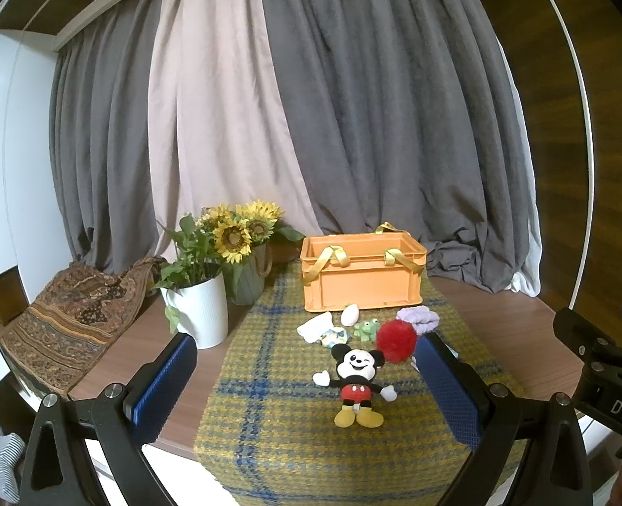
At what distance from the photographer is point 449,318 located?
1.753ft

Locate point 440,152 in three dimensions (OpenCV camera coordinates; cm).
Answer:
(36.0, -27.9, 63.3)

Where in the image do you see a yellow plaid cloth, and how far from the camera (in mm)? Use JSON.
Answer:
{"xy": [292, 423], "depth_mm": 323}

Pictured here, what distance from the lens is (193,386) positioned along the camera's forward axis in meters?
0.399

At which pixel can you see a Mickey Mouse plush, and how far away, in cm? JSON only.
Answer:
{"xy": [355, 382], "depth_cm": 35.4}

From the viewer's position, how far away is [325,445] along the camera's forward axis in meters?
0.283

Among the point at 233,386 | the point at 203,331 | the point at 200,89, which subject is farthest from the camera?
the point at 200,89

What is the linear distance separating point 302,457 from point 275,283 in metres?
0.536

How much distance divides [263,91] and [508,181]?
733 mm

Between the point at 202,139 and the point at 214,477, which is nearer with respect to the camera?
the point at 214,477

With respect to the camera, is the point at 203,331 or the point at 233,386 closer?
the point at 233,386

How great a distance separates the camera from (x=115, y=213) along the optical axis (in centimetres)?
73.1

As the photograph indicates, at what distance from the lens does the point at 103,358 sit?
17.72 inches

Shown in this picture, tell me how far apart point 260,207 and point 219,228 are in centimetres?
15.4

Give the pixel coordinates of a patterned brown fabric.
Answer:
[71,311]

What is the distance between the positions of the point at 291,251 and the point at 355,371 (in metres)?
0.517

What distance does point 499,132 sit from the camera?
510 millimetres

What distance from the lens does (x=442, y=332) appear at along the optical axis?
49.1cm

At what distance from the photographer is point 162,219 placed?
2.559 ft

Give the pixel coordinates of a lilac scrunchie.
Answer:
[417, 317]

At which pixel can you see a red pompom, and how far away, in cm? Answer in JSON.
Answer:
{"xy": [396, 341], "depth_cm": 41.6}

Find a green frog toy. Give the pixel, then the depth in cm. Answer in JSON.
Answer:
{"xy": [367, 329], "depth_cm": 49.0}

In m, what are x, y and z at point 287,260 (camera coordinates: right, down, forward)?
(-0.075, 0.023, 0.848)
